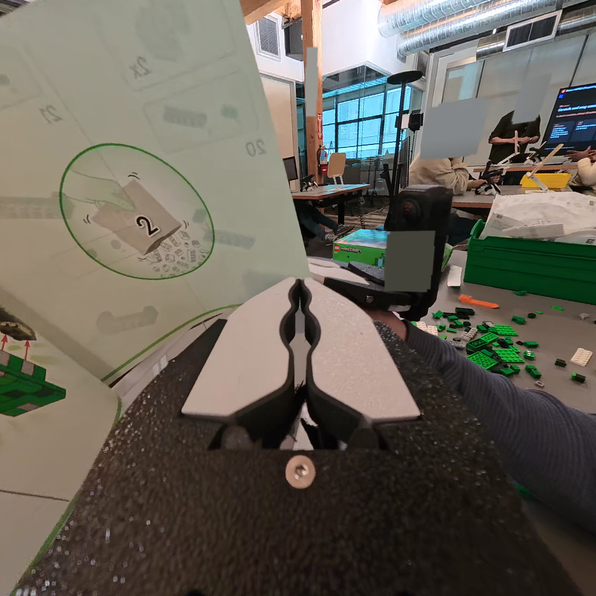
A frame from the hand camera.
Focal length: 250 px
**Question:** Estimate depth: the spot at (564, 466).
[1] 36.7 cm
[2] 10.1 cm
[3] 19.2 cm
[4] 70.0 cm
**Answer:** 3

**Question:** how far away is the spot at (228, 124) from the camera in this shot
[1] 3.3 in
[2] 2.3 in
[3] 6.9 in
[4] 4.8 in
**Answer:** 4

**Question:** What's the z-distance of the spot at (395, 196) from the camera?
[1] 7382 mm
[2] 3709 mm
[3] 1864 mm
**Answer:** 3

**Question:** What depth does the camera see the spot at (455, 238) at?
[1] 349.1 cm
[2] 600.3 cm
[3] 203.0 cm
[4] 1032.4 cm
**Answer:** 3

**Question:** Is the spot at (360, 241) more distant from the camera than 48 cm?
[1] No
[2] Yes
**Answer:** 2

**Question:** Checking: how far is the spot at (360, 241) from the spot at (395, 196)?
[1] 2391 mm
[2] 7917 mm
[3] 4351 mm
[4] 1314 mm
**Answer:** 4

